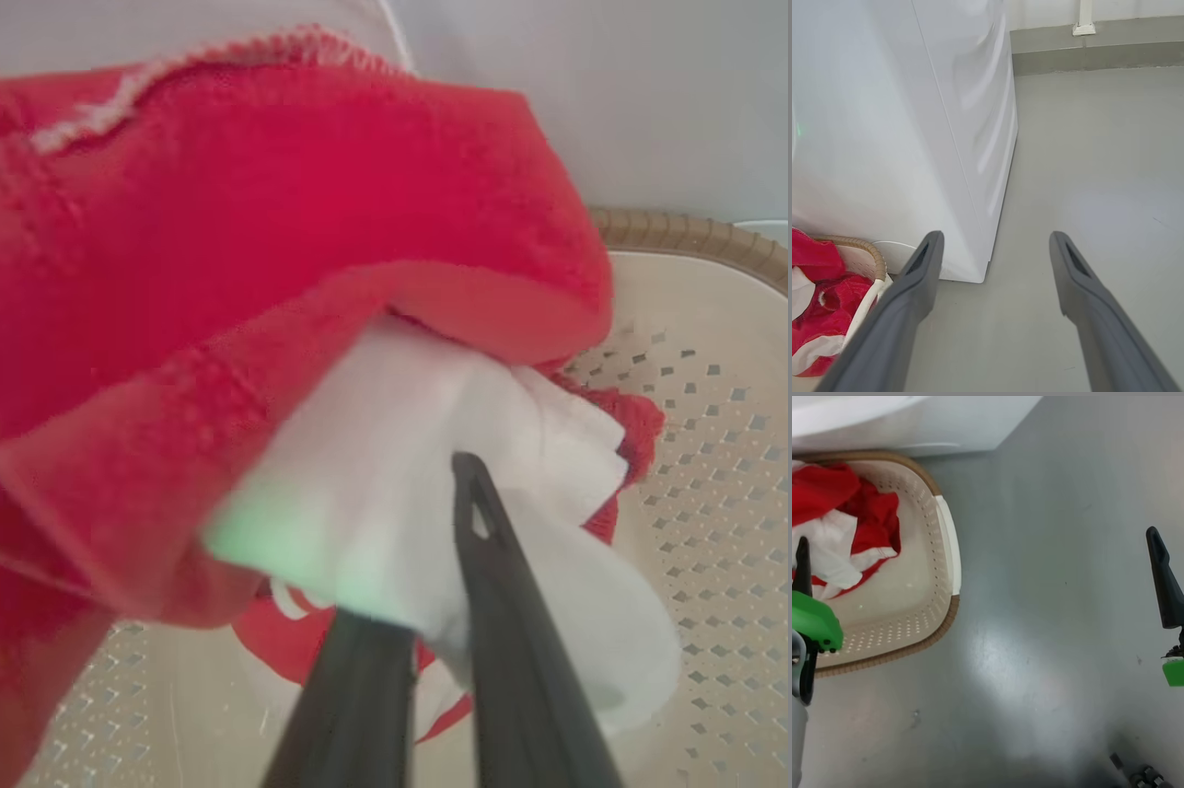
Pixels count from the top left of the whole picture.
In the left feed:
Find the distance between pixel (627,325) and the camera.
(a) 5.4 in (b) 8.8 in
(b) 8.8 in
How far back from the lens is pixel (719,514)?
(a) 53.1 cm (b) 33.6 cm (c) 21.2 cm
(c) 21.2 cm
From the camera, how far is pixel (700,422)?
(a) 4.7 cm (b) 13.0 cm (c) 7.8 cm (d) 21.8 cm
(d) 21.8 cm
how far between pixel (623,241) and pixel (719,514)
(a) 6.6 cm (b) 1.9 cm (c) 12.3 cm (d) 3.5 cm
(c) 12.3 cm
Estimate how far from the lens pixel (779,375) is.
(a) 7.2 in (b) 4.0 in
(a) 7.2 in
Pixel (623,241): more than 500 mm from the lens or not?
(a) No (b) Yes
(a) No
